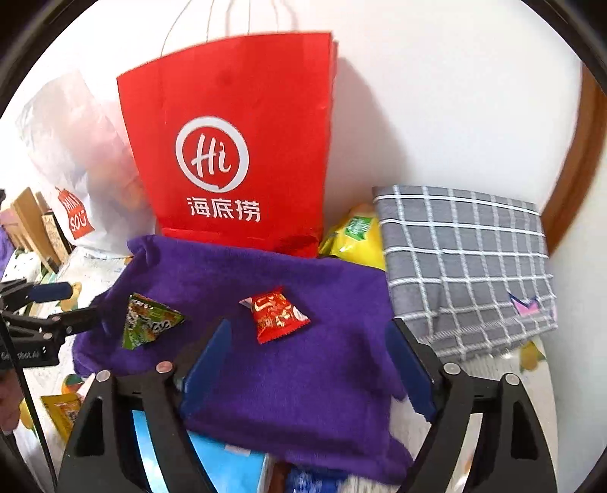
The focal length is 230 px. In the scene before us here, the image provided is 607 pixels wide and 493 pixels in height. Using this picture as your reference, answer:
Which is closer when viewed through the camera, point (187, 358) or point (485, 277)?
point (187, 358)

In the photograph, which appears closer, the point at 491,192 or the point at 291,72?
the point at 291,72

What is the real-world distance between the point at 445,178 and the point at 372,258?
18.4 centimetres

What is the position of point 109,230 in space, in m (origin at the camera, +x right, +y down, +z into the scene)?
(-0.290, -0.041, 0.247)

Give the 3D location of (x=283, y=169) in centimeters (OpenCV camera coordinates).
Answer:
(-2.3, -8.3, 20.7)

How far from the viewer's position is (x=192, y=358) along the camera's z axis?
7.2cm

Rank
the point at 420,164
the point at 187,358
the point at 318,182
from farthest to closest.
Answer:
the point at 420,164 → the point at 318,182 → the point at 187,358

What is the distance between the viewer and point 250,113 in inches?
6.63

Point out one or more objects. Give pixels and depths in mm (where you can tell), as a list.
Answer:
- yellow packet (353,239): 284 mm
- blue box (228,467)
- green packet (148,322): 196 mm
- grey checked cloth (463,257): 262 mm
- red snack packet (279,315): 232 mm
- red paper bag (235,151): 196 mm

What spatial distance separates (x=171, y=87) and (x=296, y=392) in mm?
313

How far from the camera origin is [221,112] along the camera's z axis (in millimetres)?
167

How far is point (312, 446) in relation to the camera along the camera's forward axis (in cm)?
15.4

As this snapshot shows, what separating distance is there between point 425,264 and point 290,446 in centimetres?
23.6

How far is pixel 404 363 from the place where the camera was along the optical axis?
0.084 meters

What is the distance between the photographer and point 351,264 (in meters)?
0.269

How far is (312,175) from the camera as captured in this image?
0.212 meters

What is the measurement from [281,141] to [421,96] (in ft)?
0.677

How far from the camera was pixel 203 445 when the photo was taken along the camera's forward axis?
11.2cm
